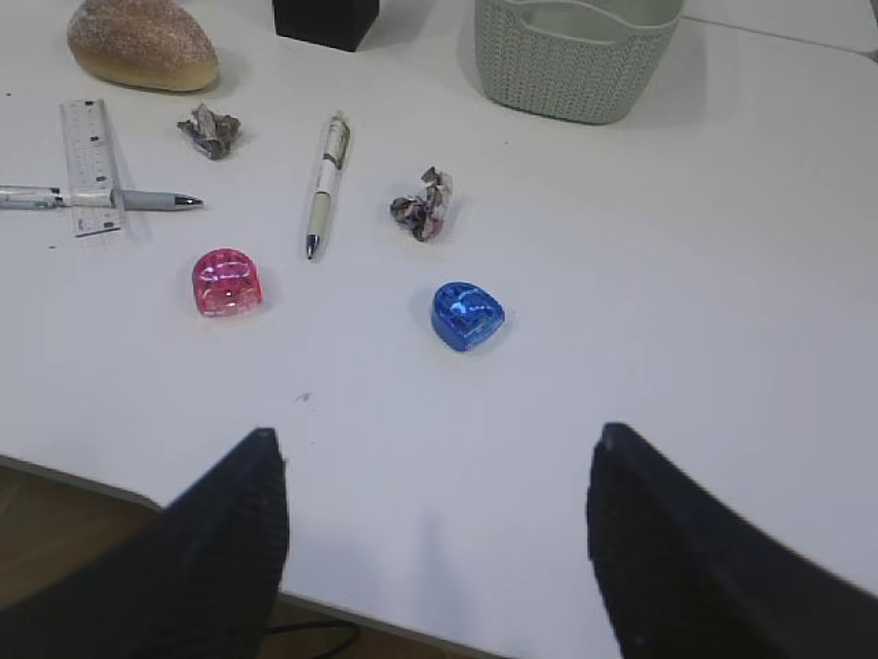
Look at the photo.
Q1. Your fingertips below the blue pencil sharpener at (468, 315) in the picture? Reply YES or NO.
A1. YES

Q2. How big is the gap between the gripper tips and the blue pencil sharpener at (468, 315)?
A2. around 0.270 m

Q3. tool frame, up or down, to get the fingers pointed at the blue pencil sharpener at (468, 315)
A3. down

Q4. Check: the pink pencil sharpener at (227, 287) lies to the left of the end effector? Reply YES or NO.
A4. YES

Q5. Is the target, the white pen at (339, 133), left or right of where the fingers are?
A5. left

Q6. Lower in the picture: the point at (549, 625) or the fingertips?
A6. the point at (549, 625)

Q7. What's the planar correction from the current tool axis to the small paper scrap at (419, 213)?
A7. 0.005 m to the left, 0.055 m down

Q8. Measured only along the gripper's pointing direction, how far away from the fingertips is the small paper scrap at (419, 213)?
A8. around 0.323 m

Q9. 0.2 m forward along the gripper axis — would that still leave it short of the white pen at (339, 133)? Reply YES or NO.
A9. YES

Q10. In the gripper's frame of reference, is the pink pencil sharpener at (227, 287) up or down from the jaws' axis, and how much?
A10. 0.079 m down

